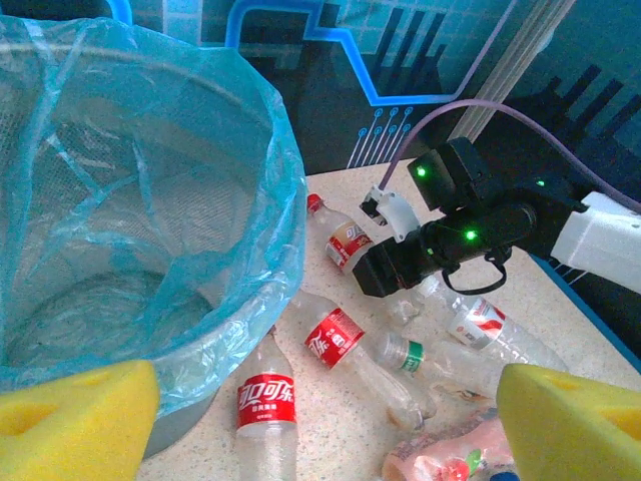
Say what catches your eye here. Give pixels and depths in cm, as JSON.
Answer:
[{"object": "light-blue bag", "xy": [241, 150], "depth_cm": 31.6}]

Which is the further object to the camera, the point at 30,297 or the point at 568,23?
the point at 568,23

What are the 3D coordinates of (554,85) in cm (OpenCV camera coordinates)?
(41.7, -27.5, 68.7)

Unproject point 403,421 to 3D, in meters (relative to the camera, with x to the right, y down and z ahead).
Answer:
(0.098, 0.215, 0.459)

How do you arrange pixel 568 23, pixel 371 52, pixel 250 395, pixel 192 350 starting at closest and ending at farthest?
1. pixel 192 350
2. pixel 250 395
3. pixel 371 52
4. pixel 568 23

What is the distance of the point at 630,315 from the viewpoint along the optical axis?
2.202 feet

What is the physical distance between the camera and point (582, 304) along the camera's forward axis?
72.2cm

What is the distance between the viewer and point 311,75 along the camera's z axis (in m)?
0.544

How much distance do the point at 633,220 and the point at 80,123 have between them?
44.4cm

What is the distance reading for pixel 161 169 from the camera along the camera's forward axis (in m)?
0.359

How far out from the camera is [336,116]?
0.632 meters

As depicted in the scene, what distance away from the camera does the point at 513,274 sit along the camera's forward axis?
70.5 centimetres

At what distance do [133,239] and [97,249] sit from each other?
36mm

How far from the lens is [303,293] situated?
1.650 ft

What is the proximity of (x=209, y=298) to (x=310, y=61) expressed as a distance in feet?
1.121

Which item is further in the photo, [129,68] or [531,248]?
[531,248]

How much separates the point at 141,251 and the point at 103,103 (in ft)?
0.604

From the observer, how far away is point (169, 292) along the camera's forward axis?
437 millimetres
